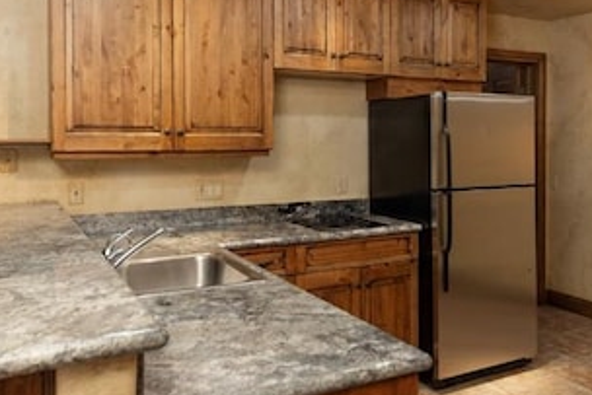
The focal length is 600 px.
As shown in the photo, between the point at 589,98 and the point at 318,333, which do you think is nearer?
the point at 318,333

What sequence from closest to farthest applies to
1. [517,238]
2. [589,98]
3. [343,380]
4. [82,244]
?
[343,380] → [82,244] → [517,238] → [589,98]

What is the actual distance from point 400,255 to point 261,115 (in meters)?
1.14

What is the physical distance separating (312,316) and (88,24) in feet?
6.65

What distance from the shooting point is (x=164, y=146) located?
10.6 ft

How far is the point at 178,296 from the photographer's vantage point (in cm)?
195

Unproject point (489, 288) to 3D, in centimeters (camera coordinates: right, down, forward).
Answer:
(119, 56, 359)

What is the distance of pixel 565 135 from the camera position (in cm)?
475

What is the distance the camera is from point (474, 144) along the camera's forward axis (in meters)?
3.46

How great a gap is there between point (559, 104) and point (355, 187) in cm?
208

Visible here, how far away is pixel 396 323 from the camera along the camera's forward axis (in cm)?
355

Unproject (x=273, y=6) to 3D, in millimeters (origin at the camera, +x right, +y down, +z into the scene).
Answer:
(-114, -1070, 3343)

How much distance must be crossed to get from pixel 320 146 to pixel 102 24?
5.01ft

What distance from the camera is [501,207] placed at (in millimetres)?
3587

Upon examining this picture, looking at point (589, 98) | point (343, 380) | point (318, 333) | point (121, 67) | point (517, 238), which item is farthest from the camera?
point (589, 98)

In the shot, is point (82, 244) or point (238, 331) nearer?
point (238, 331)

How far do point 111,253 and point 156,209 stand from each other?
0.97m

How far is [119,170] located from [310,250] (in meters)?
1.14

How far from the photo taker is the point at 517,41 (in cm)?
464

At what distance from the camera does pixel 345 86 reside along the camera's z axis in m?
3.99

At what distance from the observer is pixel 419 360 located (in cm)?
136

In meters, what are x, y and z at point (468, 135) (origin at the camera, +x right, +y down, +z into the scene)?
(1.03, -0.37, 3.44)

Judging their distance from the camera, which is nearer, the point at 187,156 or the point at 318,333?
the point at 318,333
